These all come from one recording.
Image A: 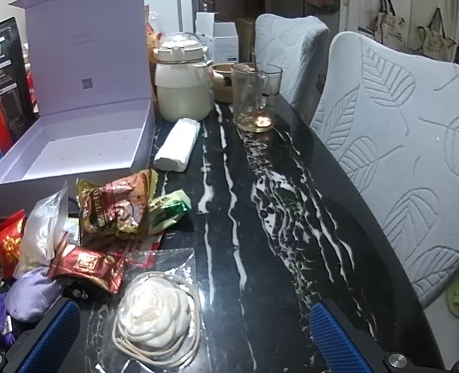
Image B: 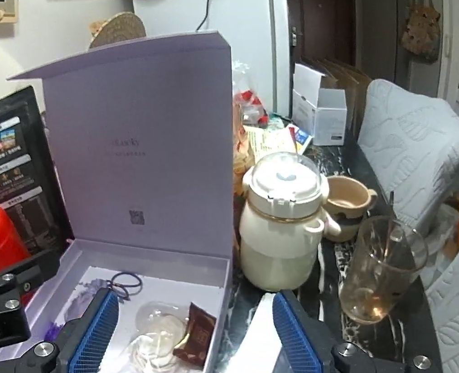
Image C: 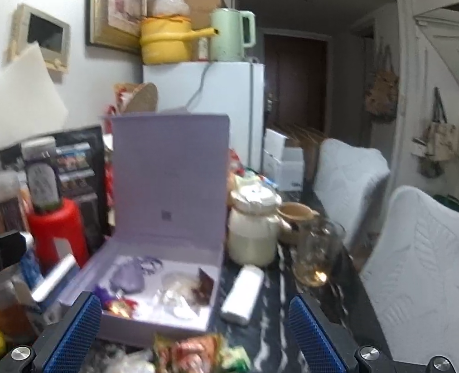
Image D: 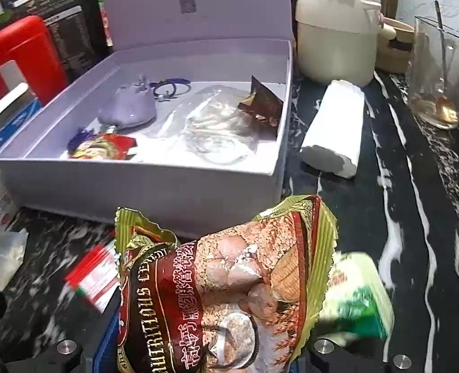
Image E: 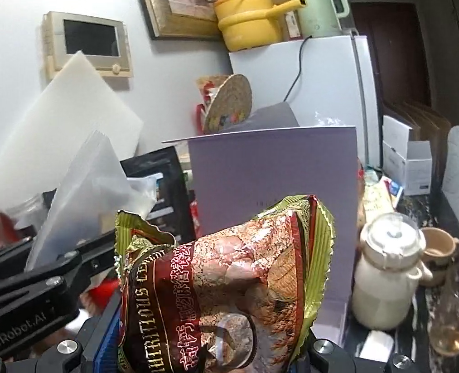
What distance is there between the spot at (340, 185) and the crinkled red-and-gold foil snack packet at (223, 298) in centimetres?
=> 26.3 cm
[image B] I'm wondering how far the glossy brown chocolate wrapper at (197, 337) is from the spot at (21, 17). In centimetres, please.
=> 73.1 cm
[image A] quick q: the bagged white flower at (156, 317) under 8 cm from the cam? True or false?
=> False
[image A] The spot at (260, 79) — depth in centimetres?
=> 41.6 cm
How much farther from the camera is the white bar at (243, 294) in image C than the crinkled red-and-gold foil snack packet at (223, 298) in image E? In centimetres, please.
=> 35.3 cm
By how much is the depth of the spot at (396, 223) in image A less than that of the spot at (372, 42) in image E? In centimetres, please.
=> 260.0 cm
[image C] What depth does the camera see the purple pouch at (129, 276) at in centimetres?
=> 44.3 cm
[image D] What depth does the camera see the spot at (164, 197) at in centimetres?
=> 14.8 cm
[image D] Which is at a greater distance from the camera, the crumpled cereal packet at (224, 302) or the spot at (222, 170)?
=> The spot at (222, 170)
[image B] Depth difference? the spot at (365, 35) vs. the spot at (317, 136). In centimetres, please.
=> 214.3 cm
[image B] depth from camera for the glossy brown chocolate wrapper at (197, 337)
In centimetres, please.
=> 25.9 cm
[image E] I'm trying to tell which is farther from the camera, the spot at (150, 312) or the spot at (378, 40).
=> The spot at (378, 40)
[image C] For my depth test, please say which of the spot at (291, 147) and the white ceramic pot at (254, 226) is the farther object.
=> The spot at (291, 147)
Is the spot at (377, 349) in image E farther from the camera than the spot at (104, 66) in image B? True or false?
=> True
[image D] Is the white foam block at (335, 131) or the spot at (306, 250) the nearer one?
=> The spot at (306, 250)
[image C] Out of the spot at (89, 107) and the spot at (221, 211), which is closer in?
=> The spot at (221, 211)
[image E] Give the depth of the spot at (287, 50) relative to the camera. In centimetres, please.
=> 88.6 cm
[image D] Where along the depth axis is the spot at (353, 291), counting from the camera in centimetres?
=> 11.3 cm
